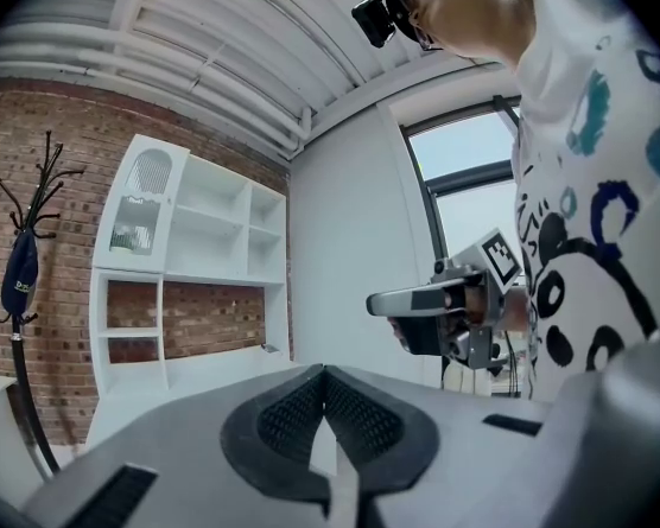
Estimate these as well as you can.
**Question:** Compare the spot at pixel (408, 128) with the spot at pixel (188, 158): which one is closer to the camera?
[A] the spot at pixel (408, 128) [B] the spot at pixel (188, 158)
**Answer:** B

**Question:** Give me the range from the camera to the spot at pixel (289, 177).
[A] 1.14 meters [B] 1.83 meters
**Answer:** B

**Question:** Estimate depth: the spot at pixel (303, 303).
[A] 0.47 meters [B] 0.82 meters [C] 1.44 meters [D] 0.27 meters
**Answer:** C

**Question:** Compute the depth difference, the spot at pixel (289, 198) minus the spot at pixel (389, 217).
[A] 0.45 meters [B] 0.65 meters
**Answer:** B

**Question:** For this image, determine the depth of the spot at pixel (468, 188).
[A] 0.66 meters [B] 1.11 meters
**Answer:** B

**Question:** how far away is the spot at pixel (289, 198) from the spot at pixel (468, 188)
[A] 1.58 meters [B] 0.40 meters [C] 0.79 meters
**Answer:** A

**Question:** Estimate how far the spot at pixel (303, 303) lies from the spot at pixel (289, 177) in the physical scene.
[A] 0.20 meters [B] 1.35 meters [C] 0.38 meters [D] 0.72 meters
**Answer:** B

